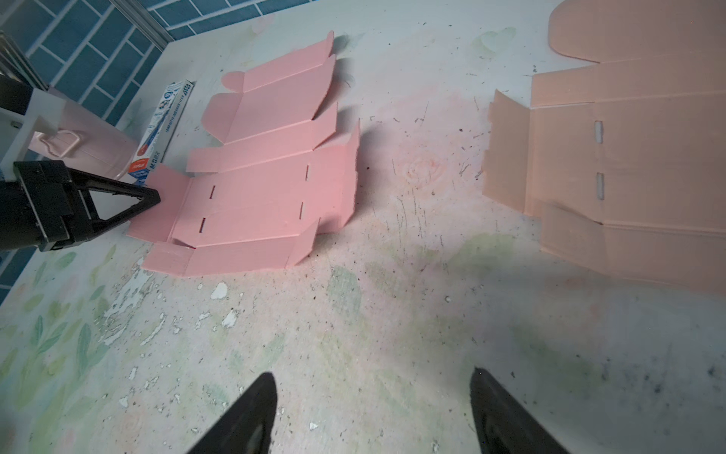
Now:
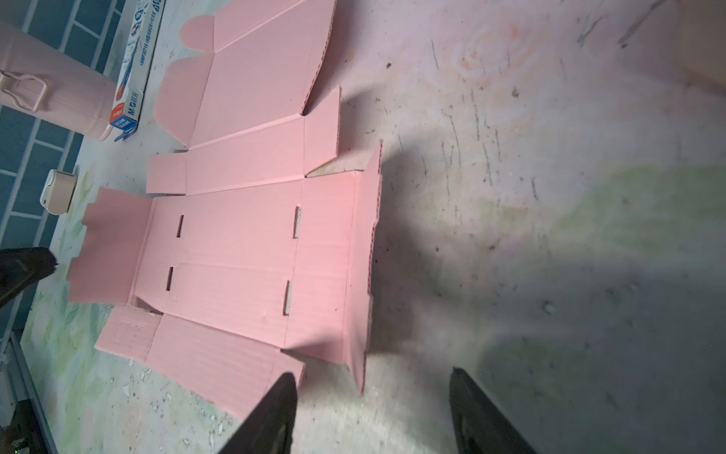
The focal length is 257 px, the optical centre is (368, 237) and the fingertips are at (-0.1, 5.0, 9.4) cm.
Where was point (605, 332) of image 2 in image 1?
[471, 308]
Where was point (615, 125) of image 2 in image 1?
[474, 213]
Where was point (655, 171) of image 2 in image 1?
[489, 235]
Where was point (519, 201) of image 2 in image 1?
[434, 246]
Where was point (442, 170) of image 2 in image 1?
[397, 229]
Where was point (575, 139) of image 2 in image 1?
[458, 218]
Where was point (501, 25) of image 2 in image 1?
[427, 159]
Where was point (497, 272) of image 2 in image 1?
[424, 282]
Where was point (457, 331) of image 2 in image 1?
[404, 315]
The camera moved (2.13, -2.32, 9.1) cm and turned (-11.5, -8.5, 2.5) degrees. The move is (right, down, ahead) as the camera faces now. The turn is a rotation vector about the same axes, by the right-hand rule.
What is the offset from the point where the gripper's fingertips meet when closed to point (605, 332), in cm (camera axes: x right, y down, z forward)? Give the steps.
Match in image 1: (471, 308)
Lens distortion: small
Corrected for the turn = (471, 308) rotated by (11.5, 8.5, -2.5) degrees = (516, 252)
Parallax in x = 516 − 605 = -89 px
Pixels from centre = 516 − 368 = 148 px
Depth = (focal length × move right − pixels from centre × move ahead) / parallax = (257 × 2.13 − 148 × 9.1) / (-89) = (547.41 − 1346.8) / (-89) = -799.39 / (-89) = 9.0 cm
Right of the camera ≈ 8.3 cm
Down from the camera ≈ 3.1 cm
Offset = (right, down, depth) − fingertips = (8.3, 3.1, 9.0) − (-0.1, 5.0, 9.4) = (8.4, -1.9, -0.4) cm
Between the fingers? no
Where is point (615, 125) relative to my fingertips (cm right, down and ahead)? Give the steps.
Match in image 1: (474, 213)
Lens distortion: small
Corrected for the turn = (474, 213) rotated by (11.5, 8.5, -2.5) degrees = (526, 149)
Parallax in x = 526 − 615 = -89 px
Pixels from centre = 526 − 368 = 158 px
Depth = (focal length × move right − pixels from centre × move ahead) / parallax = (257 × 2.13 − 158 × 9.1) / (-89) = (547.41 − 1437.8) / (-89) = -890.39 / (-89) = 10.0 cm
Right of the camera ≈ 9.6 cm
Down from the camera ≈ -4.1 cm
Offset = (right, down, depth) − fingertips = (9.6, -4.1, 10.0) − (-0.1, 5.0, 9.4) = (9.7, -9.1, 0.6) cm
Between the fingers? no
